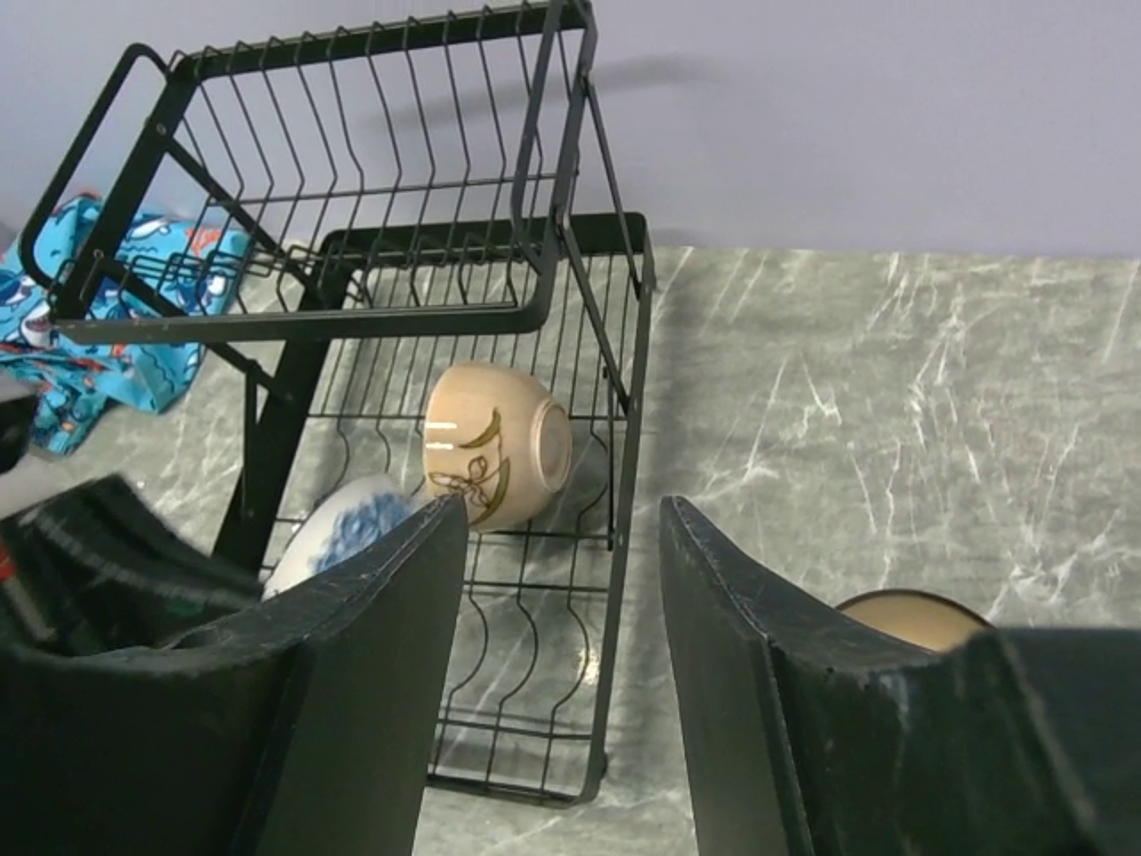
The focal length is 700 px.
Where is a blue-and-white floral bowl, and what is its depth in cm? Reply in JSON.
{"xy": [369, 507], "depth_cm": 33.7}
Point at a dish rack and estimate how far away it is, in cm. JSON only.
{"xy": [402, 168], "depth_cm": 57.6}
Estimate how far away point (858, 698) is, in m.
0.04
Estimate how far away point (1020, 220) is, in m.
0.50
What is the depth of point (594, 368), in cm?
56.2
